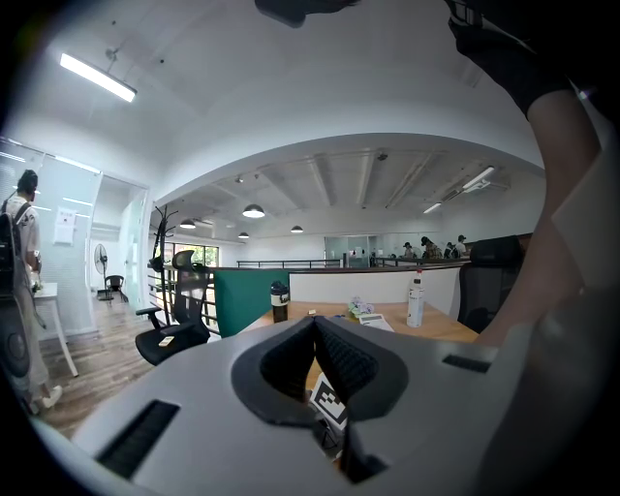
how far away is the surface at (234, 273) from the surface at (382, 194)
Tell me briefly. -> About 5.05 m apart.
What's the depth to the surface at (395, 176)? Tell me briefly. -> That's 3.53 m.
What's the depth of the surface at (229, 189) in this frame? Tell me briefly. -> Approximately 3.86 m.
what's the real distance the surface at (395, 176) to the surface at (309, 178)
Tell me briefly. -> Somewhere around 2.44 m.
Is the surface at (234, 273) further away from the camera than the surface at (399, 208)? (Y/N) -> N.
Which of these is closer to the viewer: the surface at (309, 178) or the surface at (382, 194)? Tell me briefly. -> Looks like the surface at (309, 178).
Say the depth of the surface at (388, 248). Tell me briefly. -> Approximately 4.85 m.
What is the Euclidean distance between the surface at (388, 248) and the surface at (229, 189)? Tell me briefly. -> 5.62 m
